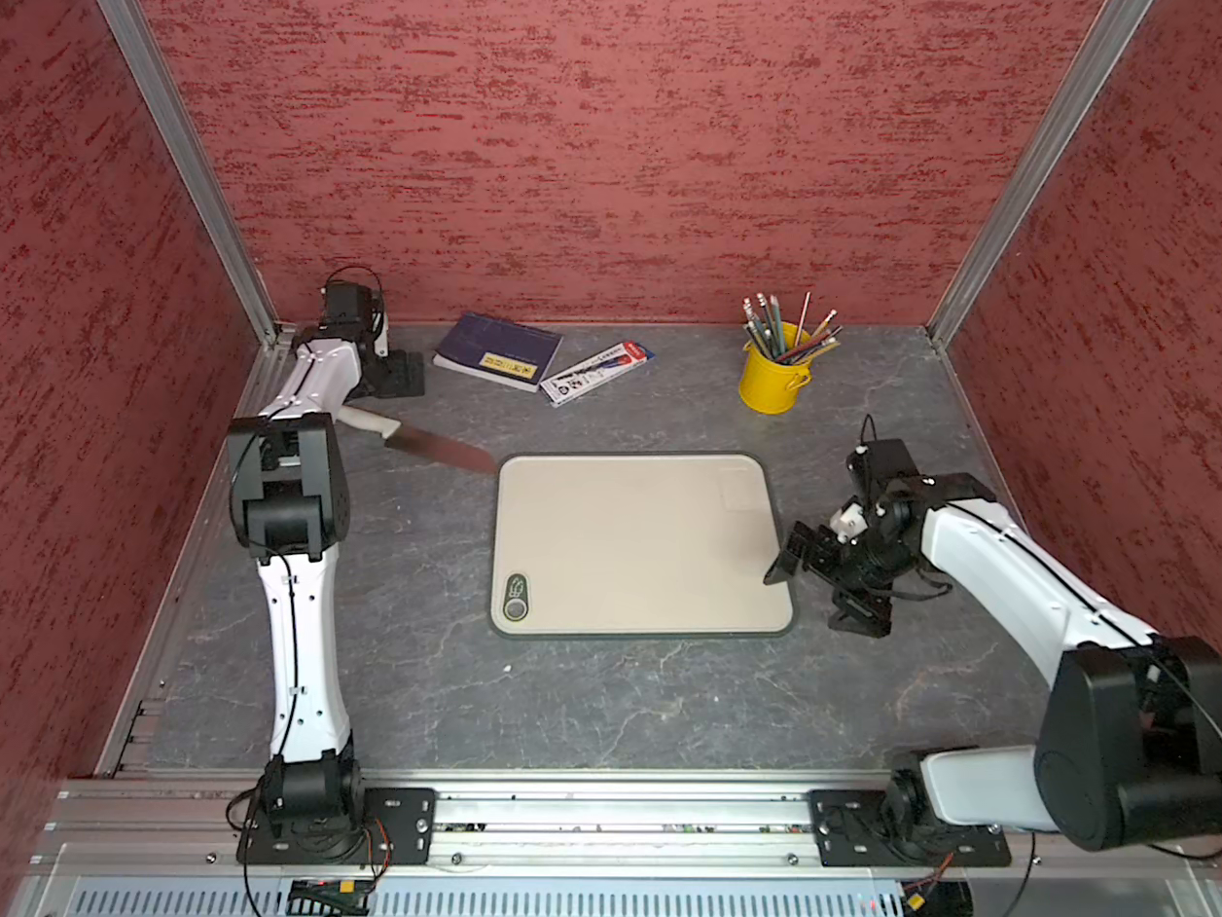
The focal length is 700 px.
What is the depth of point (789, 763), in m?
0.801
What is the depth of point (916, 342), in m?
1.229
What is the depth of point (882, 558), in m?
0.711
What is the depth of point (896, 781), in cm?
68.2
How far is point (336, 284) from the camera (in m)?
0.913
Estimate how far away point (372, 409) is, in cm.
111.6
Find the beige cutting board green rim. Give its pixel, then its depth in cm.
(584, 546), 95.9 cm
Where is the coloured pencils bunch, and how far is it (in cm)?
(764, 322), 107.2 cm
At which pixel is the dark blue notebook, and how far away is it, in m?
(515, 355), 1.179 m
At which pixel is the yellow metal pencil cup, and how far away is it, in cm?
(770, 386), 107.1 cm
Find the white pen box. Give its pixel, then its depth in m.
(614, 362), 1.169 m
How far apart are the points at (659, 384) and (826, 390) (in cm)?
27.4
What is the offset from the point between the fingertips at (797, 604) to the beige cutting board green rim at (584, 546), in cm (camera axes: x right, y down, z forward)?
-25.5, -4.5, 11.2
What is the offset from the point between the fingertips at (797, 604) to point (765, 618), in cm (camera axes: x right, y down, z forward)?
-2.6, 3.3, 4.9
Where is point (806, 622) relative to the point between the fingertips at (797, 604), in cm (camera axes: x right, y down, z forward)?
2.8, 4.0, 5.4
